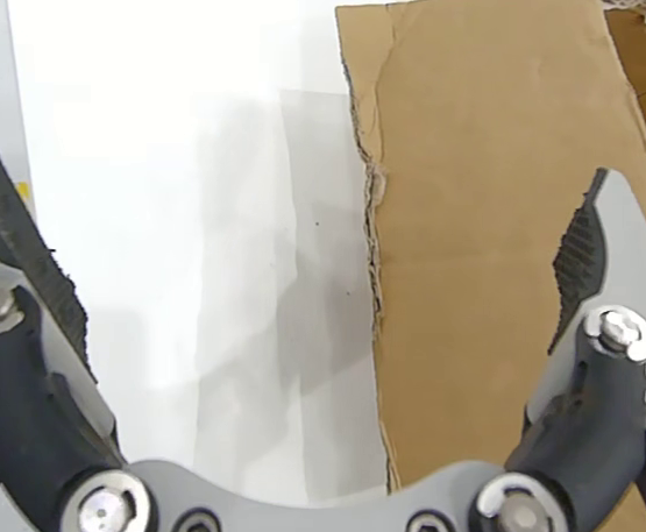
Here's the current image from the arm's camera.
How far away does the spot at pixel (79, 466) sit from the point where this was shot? 0.072 m
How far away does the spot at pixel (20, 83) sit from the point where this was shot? 0.255 m
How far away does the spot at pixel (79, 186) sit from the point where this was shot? 0.261 m
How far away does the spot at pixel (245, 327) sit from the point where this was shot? 0.287 m
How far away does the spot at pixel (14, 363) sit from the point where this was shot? 0.078 m
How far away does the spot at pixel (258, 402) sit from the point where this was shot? 0.281 m
